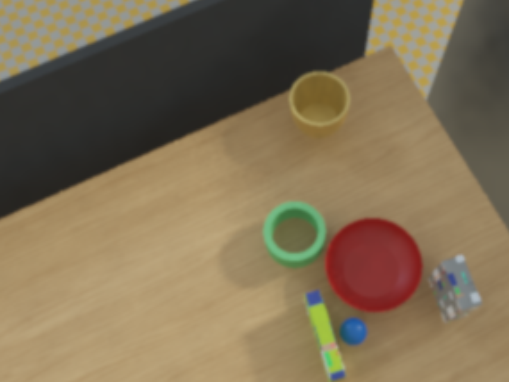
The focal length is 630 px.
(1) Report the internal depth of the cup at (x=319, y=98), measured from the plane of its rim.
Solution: 0.07 m.
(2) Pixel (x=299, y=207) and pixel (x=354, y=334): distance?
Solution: 0.22 m.
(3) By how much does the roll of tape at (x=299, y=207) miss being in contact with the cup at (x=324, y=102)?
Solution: 0.12 m.
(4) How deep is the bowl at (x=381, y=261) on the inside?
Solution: 0.04 m.
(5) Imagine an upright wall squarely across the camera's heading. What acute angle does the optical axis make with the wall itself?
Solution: 22°.
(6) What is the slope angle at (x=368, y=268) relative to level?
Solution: 0°.
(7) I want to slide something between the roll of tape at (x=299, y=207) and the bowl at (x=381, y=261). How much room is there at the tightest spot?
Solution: 0.01 m.
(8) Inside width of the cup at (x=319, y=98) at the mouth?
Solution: 0.09 m.
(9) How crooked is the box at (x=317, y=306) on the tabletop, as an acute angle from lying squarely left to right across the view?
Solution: 75°.
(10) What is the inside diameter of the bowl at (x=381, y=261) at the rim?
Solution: 0.15 m.
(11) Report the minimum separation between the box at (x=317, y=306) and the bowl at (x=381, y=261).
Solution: 0.02 m.
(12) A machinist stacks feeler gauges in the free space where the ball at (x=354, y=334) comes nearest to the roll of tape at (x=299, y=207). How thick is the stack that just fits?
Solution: 0.11 m.
